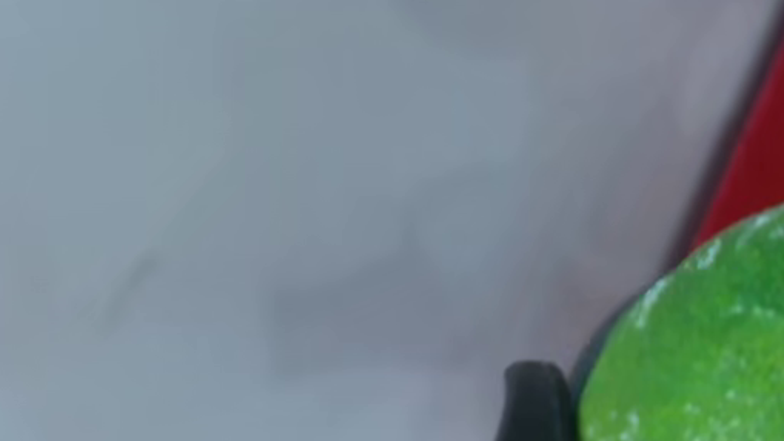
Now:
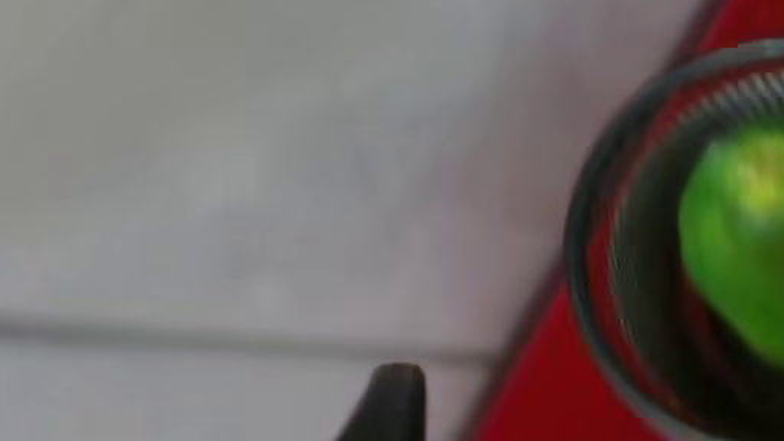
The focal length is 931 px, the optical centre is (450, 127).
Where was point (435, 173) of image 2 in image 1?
[447, 352]
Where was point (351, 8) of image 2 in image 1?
[363, 199]
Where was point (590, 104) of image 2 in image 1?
[592, 279]
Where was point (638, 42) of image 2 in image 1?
[634, 218]
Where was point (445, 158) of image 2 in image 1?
[457, 336]
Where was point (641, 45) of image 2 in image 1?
[637, 221]
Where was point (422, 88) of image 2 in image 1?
[432, 271]
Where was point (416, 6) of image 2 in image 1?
[423, 195]
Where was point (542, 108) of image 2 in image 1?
[547, 285]
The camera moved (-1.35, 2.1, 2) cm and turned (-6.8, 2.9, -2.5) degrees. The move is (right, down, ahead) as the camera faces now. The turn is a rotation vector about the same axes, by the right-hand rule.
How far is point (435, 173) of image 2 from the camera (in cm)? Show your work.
Same point in image 1: (447, 352)
Lens distortion: small
Corrected for the turn = (447, 352) rotated by (6.8, -2.9, 2.5) degrees = (393, 237)
Disparity in y = 237 - 173 = 64 px
Pixels from centre = 237 - 127 = 110 px
Depth = (focal length * move down - pixels from centre * move ahead) / disparity = (931 * 2.1 - 110 * 2) / 64 = (1955.1 - 220) / 64 = 1735.1 / 64 = 27.1 cm
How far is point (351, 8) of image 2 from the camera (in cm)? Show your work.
Same point in image 1: (363, 199)
Lens distortion: small
Corrected for the turn = (363, 199) rotated by (6.8, -2.9, 2.5) degrees = (315, 84)
Disparity in y = 84 - 8 = 76 px
Pixels from centre = 84 - 127 = -43 px
Depth = (focal length * move down - pixels from centre * move ahead) / disparity = (931 * 2.1 - (-43) * 2) / 76 = (1955.1 - (-86)) / 76 = 2041.1 / 76 = 26.9 cm
